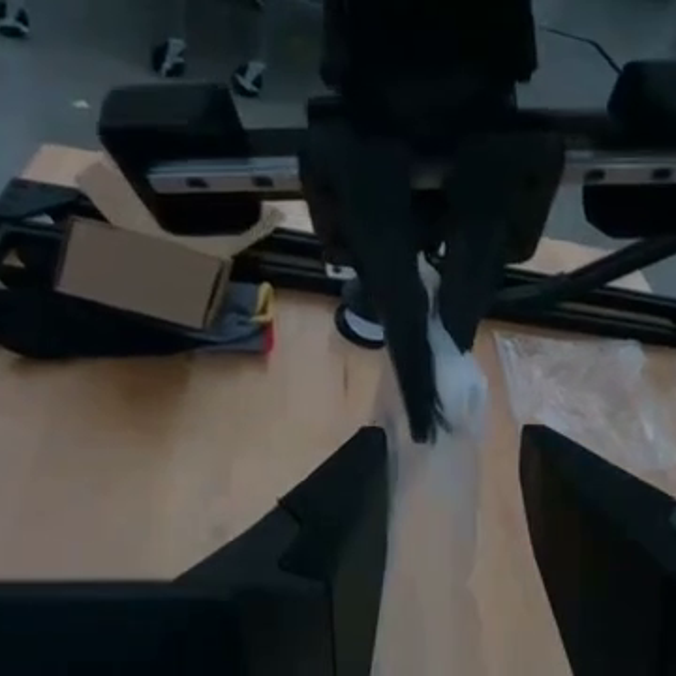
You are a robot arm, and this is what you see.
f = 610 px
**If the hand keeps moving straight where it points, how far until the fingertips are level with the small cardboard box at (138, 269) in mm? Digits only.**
312

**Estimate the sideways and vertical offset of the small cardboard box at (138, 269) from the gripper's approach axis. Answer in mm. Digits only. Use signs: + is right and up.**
(-193, -39)

